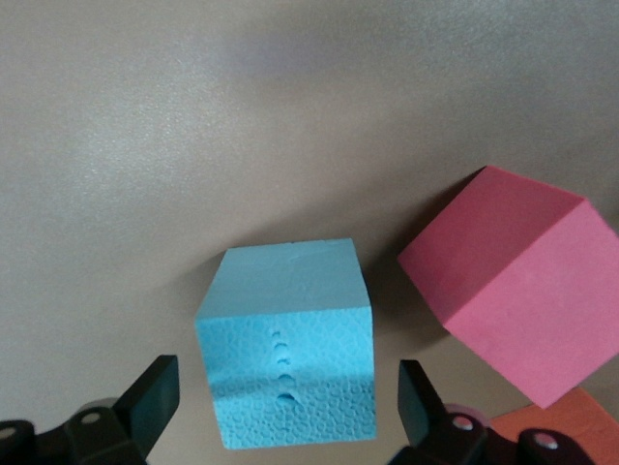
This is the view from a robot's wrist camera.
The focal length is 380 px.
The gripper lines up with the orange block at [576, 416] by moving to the right.
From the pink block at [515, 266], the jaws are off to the left as seen in the photo.
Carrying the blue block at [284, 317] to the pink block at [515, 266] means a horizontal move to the right in the frame.
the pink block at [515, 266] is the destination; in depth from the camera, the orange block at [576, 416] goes closer
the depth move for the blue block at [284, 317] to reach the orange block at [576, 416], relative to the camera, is farther
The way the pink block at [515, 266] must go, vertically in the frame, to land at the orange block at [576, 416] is down.
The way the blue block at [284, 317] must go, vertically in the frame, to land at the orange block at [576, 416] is down.
